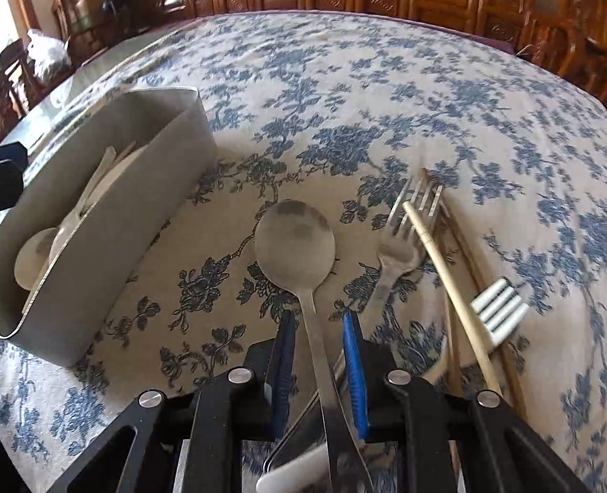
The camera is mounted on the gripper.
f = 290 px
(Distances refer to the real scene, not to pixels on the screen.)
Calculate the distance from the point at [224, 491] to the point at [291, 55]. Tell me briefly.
It comes to 16.4 inches.
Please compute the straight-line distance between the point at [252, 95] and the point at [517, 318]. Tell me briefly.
Roughly 11.5 inches in a straight line.
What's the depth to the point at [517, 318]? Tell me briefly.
The depth is 4.3 inches.
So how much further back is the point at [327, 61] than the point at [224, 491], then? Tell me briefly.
About 10.6 inches further away.
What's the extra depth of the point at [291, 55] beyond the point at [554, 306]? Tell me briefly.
About 8.0 inches.
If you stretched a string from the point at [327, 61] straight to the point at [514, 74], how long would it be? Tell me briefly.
That's roughly 11.7 inches.
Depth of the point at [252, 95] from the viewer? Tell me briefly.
Somewhere near 10.6 inches.
